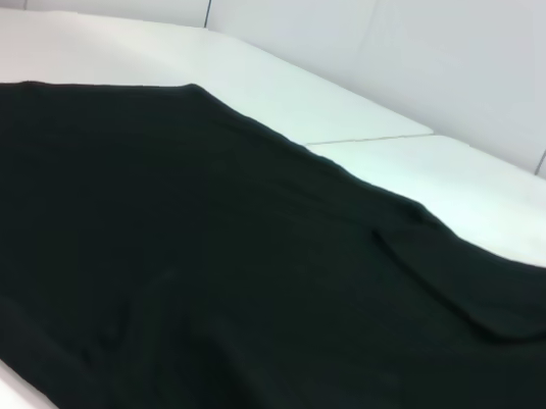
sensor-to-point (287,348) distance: 38 centimeters
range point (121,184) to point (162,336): 22 centimeters
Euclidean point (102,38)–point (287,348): 76 centimeters
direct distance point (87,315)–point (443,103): 85 centimeters
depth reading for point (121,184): 55 centimeters
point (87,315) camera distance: 36 centimeters
